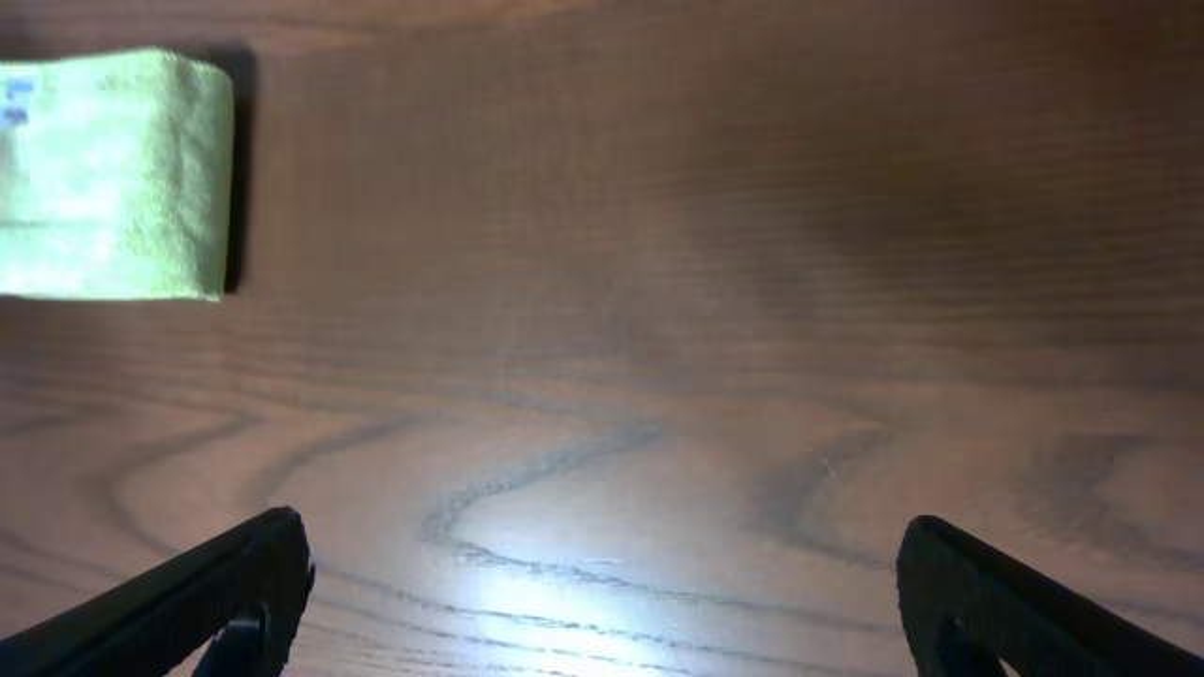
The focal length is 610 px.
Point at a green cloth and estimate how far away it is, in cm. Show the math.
Pixel: (115, 119)
Edge pixels: (116, 55), (116, 298)
Size in pixels = 298 - 55 = 243 px
Physical size: about 10.9 cm
Depth = focal length * physical size / size in pixels = 610 * 10.9 / 243 = 27.4 cm
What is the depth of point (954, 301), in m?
0.214
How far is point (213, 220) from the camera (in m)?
0.281
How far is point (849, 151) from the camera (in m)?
0.227
